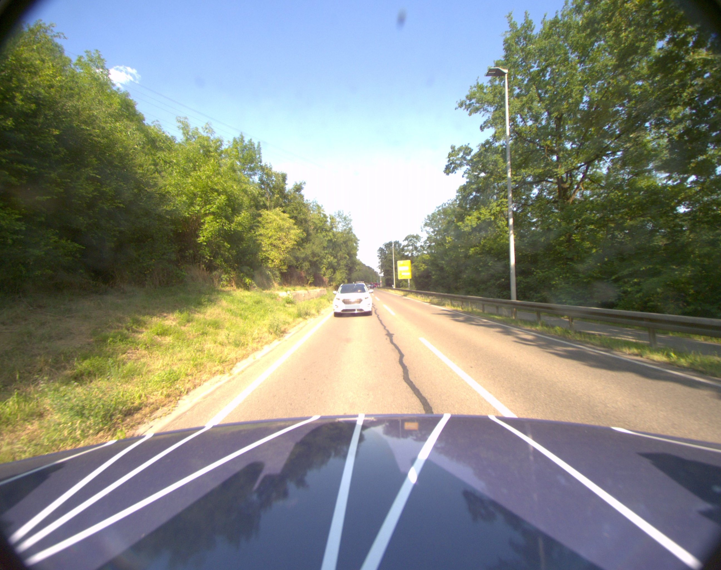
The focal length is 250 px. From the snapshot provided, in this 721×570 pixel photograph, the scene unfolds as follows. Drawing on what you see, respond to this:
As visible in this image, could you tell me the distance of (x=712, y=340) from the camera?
14.1 feet

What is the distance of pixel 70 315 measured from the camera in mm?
5489

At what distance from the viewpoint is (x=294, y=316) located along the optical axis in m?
11.7

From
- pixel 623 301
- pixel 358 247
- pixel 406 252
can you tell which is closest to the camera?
pixel 623 301

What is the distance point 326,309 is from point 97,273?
11.6 m

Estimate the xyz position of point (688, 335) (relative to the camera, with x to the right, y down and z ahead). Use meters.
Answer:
(5.96, 0.87, 4.62)

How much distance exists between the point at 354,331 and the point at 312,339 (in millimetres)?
1749

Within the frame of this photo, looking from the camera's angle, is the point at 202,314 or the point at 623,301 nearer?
the point at 202,314

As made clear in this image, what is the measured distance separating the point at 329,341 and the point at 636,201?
13.5m

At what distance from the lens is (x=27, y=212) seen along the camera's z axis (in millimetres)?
4925

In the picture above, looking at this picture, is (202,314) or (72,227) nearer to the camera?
(72,227)

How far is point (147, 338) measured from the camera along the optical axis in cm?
578

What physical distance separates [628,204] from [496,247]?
6.77 m

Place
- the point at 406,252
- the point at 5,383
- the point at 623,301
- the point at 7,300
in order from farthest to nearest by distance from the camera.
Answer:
the point at 406,252
the point at 623,301
the point at 7,300
the point at 5,383

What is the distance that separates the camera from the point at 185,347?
6385mm

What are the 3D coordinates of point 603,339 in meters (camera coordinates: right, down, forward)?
(6.90, 1.46, 7.22)

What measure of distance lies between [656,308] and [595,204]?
607 centimetres

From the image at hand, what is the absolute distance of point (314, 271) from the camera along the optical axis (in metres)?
30.0

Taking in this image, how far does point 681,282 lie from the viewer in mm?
7417

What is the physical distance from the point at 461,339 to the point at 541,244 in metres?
11.4

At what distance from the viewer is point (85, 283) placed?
833 centimetres

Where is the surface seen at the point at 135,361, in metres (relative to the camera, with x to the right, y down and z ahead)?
(-4.47, 1.46, 5.00)
